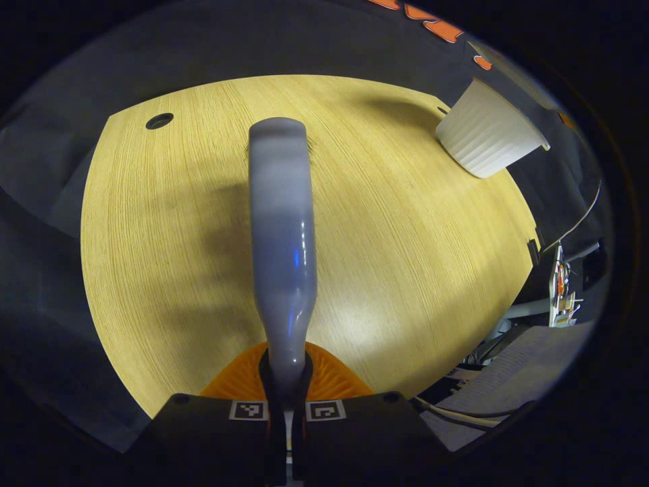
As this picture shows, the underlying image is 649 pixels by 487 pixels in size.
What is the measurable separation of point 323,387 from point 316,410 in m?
0.026

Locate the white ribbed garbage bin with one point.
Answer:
(485, 138)

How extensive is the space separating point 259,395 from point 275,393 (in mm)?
10

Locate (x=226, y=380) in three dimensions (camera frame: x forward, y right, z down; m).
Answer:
(0.081, -0.046, 0.080)

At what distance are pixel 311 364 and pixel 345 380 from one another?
23mm

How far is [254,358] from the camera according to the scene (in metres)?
0.107

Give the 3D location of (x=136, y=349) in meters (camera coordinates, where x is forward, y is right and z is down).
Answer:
(0.138, -0.194, 0.132)

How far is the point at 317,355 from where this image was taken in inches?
4.56

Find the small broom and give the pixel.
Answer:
(282, 230)

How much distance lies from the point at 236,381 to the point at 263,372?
16 mm

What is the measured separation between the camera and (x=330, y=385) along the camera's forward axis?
8.8 cm

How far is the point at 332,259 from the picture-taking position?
223mm

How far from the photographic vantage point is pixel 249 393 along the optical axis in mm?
74

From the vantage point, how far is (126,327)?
14.2 cm

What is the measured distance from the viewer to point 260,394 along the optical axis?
7.5 centimetres

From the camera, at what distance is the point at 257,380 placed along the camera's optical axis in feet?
0.282

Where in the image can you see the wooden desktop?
[394, 243]
